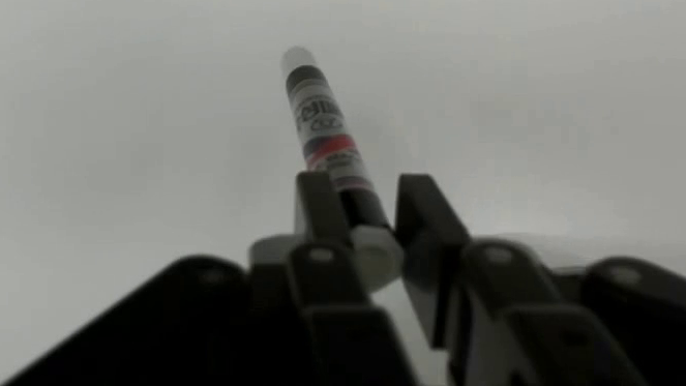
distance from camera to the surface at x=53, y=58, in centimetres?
Along the camera's viewing axis, the surface at x=53, y=58 is 41.5 cm out.

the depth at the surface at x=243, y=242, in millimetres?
From the viewpoint of this photo, the surface at x=243, y=242 is 425 mm away.

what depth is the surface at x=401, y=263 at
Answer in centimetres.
Relative to the camera, the surface at x=401, y=263 sits at a depth of 16.5 cm.

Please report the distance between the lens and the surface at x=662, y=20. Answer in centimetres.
The depth of the surface at x=662, y=20 is 40.9 cm.

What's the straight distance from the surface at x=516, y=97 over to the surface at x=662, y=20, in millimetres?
The vector from the surface at x=516, y=97 to the surface at x=662, y=20 has a length of 81 mm.

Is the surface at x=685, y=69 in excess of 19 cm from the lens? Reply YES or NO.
YES

